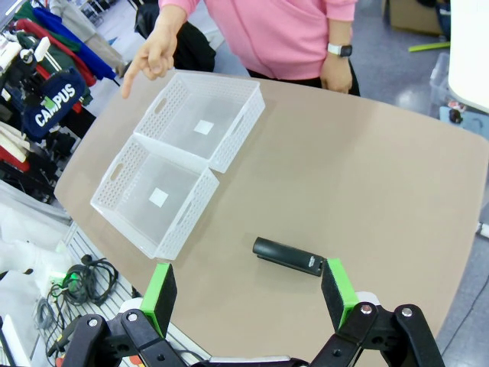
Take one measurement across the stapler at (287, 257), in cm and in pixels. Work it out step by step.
True span ≈ 3.2 cm
Endpoints: (285, 266), (291, 247)
Apparent span = √((291 − 285)² + (266 − 247)²) = 20 px
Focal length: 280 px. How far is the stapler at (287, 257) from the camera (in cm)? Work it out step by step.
Distance = focal length × true span / apparent span = 280 × 3.2 / 20 = 44.8 cm
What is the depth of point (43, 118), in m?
0.580
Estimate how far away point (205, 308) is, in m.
0.487
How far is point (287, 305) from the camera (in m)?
0.434
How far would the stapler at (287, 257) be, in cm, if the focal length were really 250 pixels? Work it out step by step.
Distance = focal length × true span / apparent span = 250 × 3.2 / 20 = 40.0 cm
